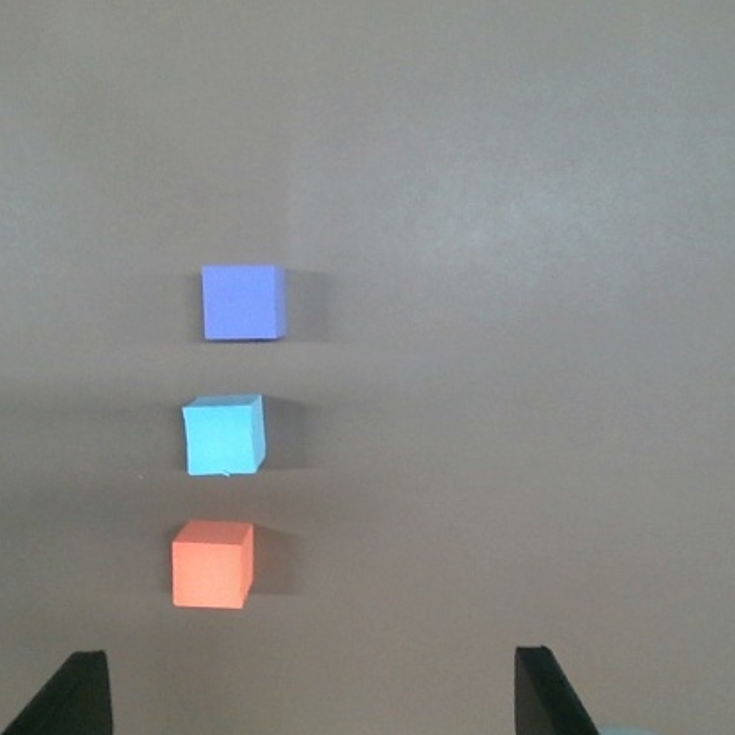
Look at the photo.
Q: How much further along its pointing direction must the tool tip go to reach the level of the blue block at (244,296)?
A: Approximately 0.420 metres
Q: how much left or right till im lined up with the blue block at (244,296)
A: Left: 0.079 metres
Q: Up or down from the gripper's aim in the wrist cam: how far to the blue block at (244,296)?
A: Up: 0.106 metres
